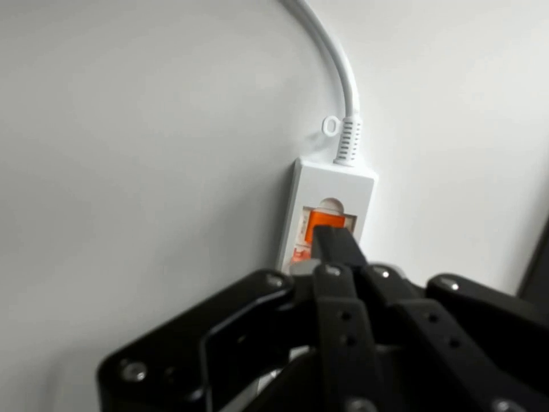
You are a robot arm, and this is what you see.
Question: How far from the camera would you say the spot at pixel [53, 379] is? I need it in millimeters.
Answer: 331

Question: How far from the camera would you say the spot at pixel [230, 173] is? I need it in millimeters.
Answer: 286

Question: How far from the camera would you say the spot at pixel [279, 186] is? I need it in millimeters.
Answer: 286

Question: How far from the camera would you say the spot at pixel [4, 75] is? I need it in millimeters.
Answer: 280

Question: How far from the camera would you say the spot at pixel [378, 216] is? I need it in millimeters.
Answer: 289

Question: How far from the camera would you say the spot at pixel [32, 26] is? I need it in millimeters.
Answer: 272

